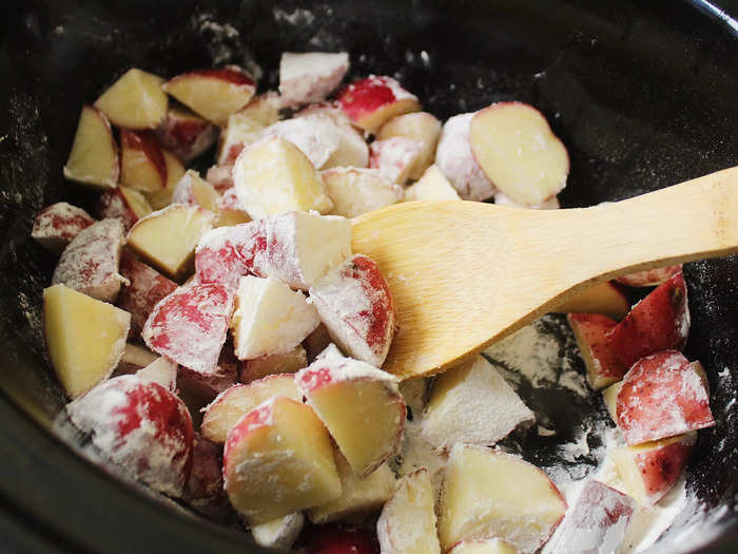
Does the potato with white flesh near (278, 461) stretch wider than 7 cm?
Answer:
no
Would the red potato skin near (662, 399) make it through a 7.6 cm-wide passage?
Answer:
yes
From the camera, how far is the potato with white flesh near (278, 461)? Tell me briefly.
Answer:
The potato with white flesh near (278, 461) has a depth from the camera of 35.5 cm.
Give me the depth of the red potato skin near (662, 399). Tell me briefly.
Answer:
The red potato skin near (662, 399) is at a depth of 42.3 cm.
